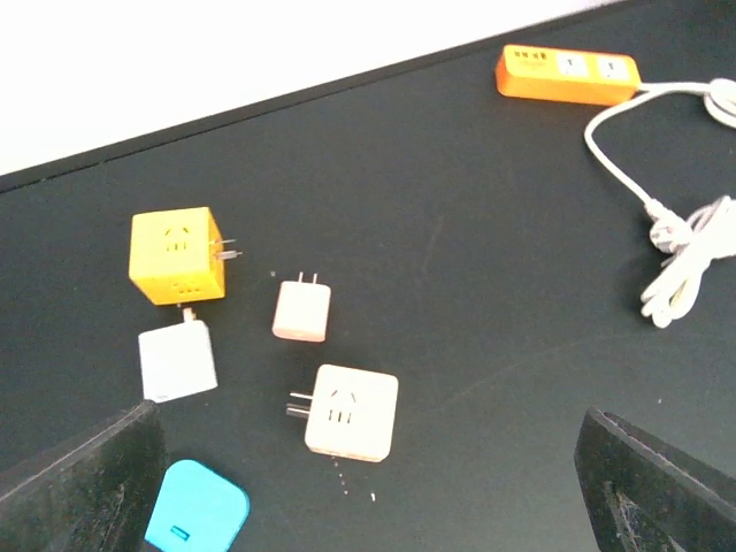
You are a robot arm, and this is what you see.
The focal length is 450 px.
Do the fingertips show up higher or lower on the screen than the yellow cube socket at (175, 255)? Lower.
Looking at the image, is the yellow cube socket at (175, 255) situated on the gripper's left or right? Left.
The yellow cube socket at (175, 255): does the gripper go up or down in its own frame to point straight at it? Down.
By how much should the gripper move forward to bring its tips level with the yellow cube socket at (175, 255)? Approx. 9.7 inches.
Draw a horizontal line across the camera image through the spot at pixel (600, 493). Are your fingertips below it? No.
